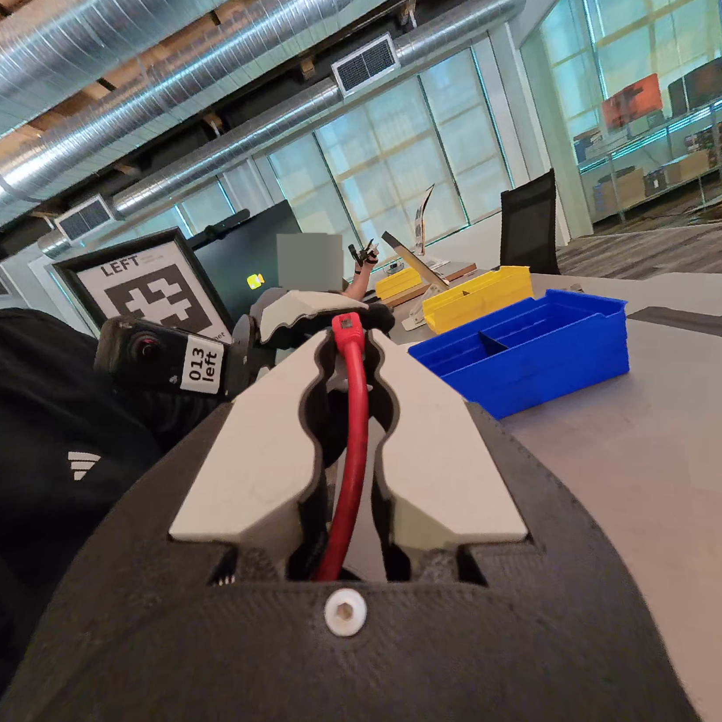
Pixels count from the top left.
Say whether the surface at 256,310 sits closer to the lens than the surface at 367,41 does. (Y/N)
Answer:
Y.
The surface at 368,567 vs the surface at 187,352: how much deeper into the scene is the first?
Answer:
The surface at 368,567 sits 13.0 cm further back.
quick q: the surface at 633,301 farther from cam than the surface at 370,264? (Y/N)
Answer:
N.
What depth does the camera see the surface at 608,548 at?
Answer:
It's 6.2 cm away.
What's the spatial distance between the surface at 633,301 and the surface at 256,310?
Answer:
It comes to 76.4 cm.
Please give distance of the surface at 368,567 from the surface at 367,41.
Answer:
My estimate is 555.7 cm.
